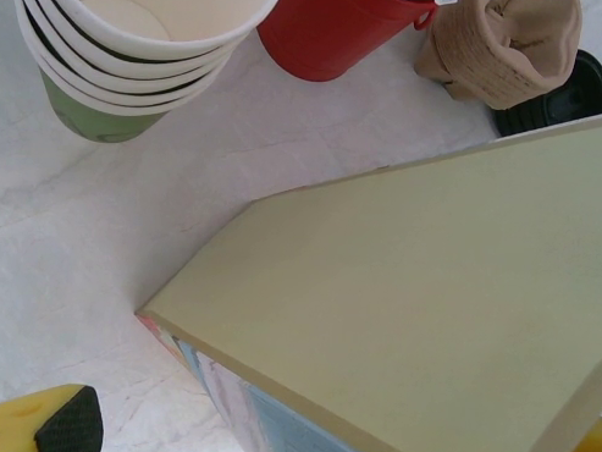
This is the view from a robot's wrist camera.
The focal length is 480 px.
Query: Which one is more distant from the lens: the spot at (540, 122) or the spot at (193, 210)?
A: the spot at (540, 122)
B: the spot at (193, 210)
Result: A
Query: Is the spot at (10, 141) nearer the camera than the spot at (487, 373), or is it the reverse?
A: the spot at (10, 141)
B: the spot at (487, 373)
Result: B
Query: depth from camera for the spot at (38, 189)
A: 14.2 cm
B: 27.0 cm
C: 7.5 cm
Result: B
